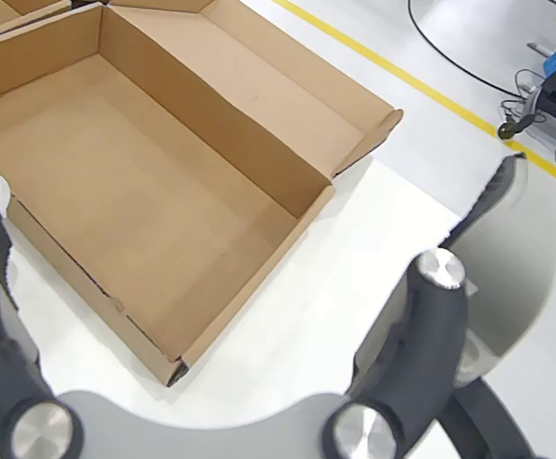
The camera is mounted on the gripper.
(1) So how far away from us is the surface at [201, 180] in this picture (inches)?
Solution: Close to 17.2 inches.
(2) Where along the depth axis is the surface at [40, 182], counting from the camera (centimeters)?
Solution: Looks like 36.7 centimeters.
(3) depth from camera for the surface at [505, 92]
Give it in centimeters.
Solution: It's roughly 213.6 centimeters from the lens.
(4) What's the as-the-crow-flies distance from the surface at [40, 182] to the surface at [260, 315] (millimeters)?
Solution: My estimate is 231 millimeters.
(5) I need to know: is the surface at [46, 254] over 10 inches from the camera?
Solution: yep
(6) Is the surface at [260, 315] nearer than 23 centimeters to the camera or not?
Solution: nope
